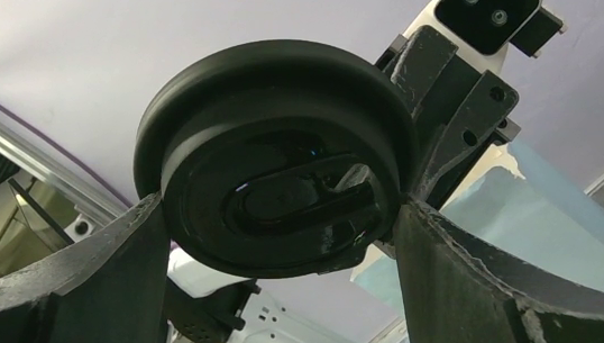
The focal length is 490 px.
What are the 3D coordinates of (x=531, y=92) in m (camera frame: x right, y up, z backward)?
(0.348, 0.120, -0.738)

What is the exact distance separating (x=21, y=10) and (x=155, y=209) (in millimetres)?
801

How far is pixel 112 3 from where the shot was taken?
0.74 metres

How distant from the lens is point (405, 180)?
0.15 metres

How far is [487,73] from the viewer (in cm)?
23.5

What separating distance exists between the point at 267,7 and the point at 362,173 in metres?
0.63

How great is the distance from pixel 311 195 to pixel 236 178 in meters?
0.02

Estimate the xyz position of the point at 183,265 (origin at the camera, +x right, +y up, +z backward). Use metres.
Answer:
(-0.120, -0.095, -0.491)

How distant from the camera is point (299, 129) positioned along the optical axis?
12.5cm

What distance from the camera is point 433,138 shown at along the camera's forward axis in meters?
0.22

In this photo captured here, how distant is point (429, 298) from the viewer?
0.11m

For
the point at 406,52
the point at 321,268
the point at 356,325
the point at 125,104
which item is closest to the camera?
the point at 321,268

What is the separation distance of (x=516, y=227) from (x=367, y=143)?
40.0 cm

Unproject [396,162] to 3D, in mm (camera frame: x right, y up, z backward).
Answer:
(29, 3, -150)

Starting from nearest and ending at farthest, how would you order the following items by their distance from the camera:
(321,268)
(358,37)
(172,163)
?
(172,163)
(321,268)
(358,37)

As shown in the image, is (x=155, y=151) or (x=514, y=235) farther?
(x=514, y=235)

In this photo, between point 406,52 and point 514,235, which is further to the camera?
point 514,235

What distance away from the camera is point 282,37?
2.417ft

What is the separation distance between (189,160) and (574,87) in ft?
2.48

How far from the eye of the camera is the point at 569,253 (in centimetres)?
48.2

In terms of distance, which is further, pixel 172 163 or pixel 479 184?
pixel 479 184

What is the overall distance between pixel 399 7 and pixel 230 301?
1.547 feet

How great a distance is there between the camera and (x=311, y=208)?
149 millimetres
